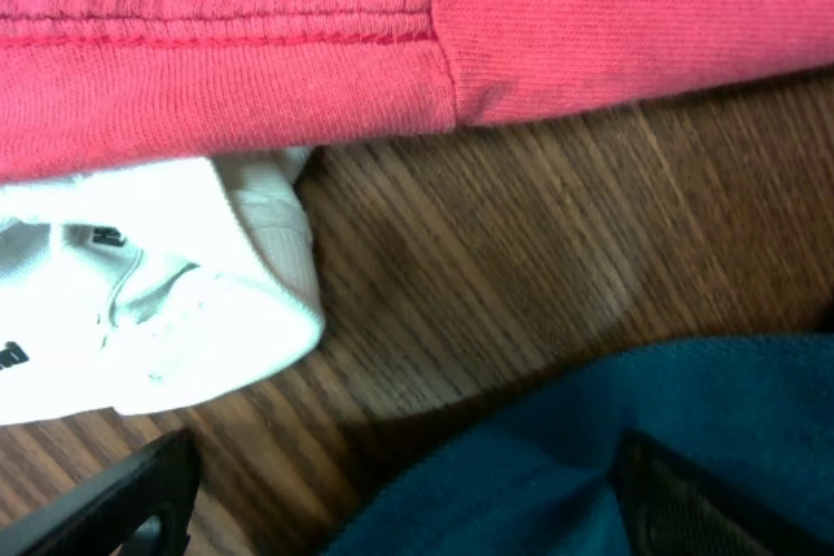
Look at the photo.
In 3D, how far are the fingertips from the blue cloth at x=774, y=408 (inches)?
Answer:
2.7 inches
